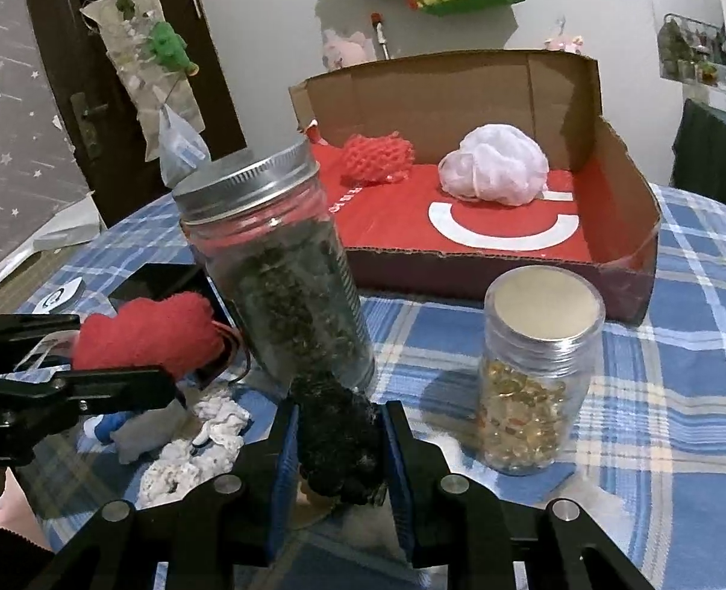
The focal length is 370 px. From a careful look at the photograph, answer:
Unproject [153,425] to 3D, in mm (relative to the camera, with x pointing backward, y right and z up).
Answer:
(-172, -114, -71)

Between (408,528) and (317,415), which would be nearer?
(408,528)

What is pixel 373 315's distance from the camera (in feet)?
0.773

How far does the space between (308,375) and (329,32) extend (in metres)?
1.456

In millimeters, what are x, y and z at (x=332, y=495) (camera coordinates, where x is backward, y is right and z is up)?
(-111, -9, -67)

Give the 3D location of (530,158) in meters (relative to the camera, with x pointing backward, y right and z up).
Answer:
(-0.288, 0.147, 0.120)

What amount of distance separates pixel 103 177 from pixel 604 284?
141.6cm

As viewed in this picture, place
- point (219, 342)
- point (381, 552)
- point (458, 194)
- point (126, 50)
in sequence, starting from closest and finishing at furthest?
point (381, 552), point (219, 342), point (458, 194), point (126, 50)

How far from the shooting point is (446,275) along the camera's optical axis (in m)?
0.213

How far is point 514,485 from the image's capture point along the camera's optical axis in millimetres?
132

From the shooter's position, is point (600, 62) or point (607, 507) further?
point (600, 62)

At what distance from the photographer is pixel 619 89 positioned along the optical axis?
844 millimetres

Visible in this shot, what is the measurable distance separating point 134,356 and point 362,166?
0.332m

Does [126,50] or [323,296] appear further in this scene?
[126,50]

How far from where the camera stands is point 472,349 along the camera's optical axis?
197 millimetres

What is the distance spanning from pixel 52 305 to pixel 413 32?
4.217 feet

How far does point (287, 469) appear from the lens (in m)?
0.086

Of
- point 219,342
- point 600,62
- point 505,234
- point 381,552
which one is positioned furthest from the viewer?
point 600,62

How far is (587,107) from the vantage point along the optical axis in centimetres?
31.0

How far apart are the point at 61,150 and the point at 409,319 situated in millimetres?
1261

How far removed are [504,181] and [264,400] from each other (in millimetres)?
254

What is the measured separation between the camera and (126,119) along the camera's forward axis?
1.068 m

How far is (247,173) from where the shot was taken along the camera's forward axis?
0.108m
